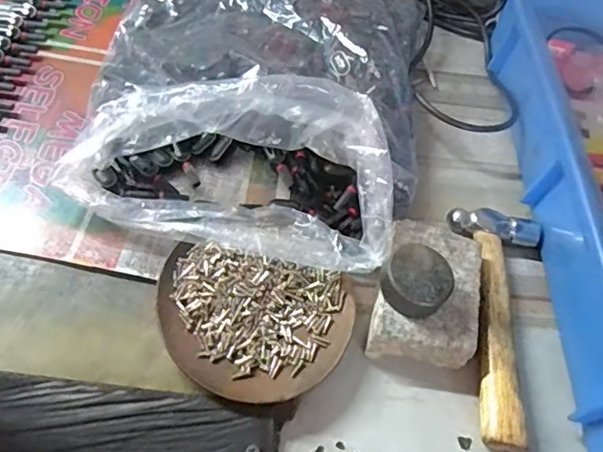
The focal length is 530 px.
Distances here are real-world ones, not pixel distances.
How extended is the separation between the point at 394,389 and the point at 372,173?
12.6 cm

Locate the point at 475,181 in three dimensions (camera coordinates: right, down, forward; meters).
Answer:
(0.136, -0.038, 0.421)

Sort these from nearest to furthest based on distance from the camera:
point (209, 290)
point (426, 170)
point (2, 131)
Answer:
point (209, 290) → point (2, 131) → point (426, 170)

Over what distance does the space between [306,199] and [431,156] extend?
119 mm

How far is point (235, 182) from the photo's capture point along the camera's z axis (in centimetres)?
38.1

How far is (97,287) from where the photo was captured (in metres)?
0.32

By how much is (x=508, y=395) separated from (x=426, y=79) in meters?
0.28

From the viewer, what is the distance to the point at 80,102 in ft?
1.29

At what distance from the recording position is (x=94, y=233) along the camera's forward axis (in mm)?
341

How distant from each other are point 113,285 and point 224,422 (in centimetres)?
10.4

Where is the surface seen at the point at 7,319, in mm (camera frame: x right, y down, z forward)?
(-169, 52, 305)

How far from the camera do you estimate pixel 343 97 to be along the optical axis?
323 millimetres

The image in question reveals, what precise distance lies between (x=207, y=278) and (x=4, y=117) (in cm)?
20.2

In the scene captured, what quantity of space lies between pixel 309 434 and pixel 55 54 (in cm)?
34.7

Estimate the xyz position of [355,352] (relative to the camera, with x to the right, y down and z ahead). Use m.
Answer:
(0.032, 0.074, 0.338)

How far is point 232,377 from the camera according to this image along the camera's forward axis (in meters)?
0.30

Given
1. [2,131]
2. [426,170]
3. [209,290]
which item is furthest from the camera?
[426,170]

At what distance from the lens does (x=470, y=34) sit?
0.52m

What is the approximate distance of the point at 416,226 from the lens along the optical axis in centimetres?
35.6

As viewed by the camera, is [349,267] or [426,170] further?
[426,170]

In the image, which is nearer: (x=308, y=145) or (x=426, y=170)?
(x=308, y=145)

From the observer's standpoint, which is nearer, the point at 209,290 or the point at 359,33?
the point at 209,290

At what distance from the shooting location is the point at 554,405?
13.39 inches
